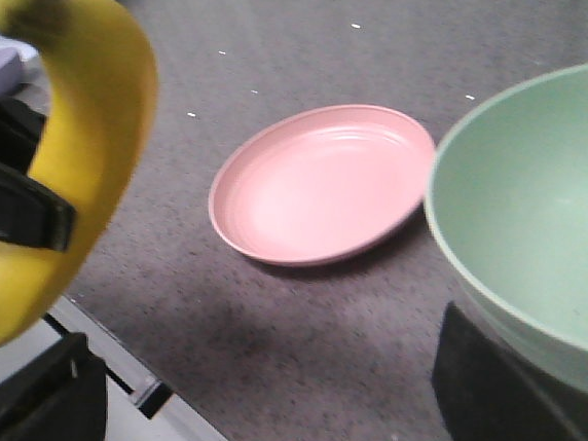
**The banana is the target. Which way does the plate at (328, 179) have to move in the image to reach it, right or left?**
Left.

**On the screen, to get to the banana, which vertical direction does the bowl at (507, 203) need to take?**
Up.

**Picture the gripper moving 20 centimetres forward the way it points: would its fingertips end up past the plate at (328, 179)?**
No.

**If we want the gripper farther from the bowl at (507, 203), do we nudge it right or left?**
Left.

